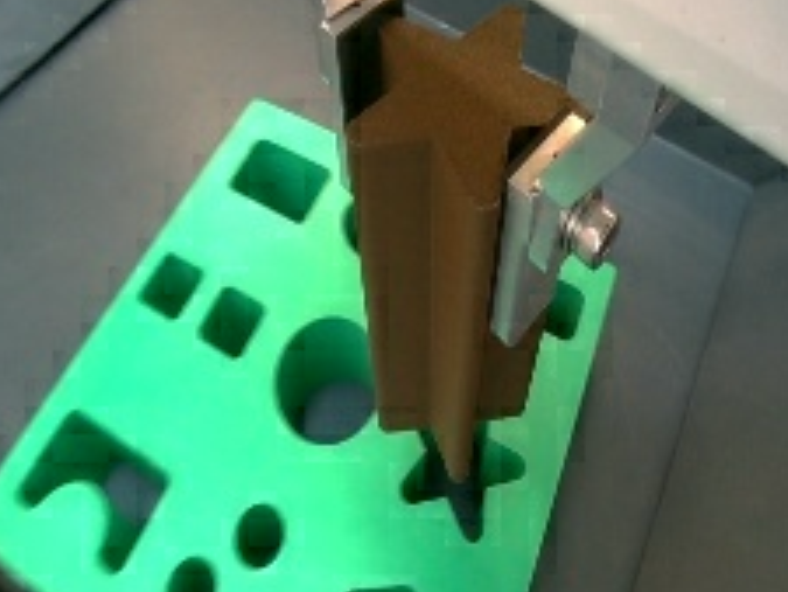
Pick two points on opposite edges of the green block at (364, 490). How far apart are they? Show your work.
Actual size ≈ 22.7 cm
Edge pixels: (81, 354), (529, 570)
Apparent size = √((529 − 81)² + (570 − 354)²) = 497 px
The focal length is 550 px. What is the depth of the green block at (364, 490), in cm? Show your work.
Depth = focal length × actual size / apparent size = 550 × 22.7 / 497 = 25.1 cm
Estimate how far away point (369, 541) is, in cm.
23.3
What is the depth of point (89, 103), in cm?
41.8
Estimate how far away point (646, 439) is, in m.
0.31
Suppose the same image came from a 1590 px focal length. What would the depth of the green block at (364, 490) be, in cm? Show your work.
Depth = focal length × actual size / apparent size = 1590 × 22.7 / 497 = 72.6 cm
